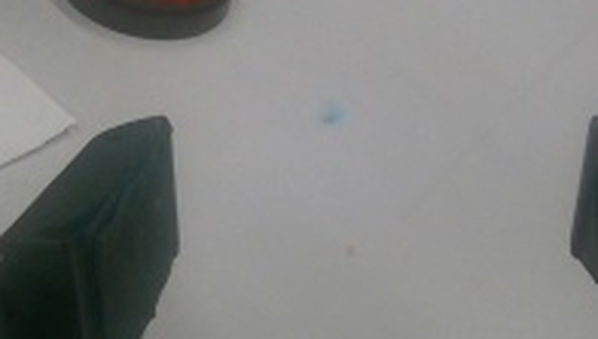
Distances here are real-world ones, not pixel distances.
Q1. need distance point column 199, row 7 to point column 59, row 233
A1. Approximately 19.1 centimeters.

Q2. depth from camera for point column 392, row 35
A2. Approximately 29.6 centimeters.

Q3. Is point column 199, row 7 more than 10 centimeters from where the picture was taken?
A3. Yes.

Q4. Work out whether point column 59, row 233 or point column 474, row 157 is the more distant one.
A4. Point column 474, row 157.

